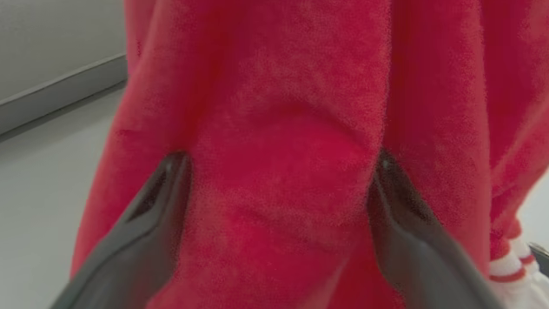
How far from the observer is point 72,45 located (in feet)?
2.75

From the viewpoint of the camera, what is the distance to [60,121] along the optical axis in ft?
2.96

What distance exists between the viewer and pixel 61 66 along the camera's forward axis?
0.84 metres

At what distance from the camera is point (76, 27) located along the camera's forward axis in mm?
827

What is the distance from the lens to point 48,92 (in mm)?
849

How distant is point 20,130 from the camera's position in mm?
882

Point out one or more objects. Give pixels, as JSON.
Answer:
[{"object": "red fabric", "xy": [279, 56]}]

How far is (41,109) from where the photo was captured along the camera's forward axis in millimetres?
857
